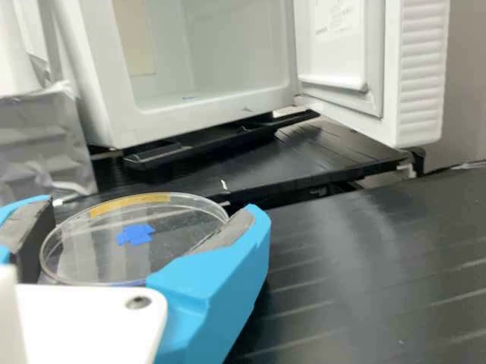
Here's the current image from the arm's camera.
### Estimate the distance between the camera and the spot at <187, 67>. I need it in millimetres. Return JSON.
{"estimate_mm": 694}

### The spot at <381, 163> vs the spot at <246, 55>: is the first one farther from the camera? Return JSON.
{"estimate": false}

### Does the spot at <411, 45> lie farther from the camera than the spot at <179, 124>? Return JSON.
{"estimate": false}

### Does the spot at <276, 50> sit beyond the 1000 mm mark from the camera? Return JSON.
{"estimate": false}

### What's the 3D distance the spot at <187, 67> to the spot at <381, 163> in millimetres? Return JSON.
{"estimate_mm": 479}

